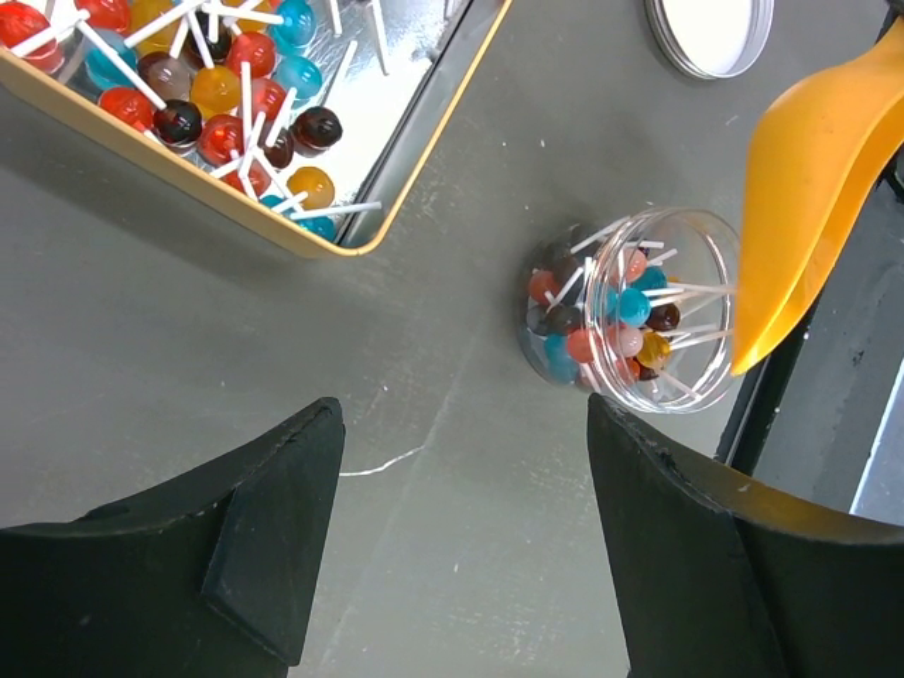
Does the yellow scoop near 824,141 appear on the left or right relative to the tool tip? The yellow scoop near 824,141? right.
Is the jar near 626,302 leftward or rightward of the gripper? Pretty sure it's right.
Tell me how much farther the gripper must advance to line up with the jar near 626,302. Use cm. Still 7.2 centimeters.
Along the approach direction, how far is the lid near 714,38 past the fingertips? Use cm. Still 22.8 centimeters.
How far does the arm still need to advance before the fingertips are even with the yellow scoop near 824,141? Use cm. About 8.1 centimeters.
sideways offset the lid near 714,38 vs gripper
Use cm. Best guess: 13.2 centimeters right.
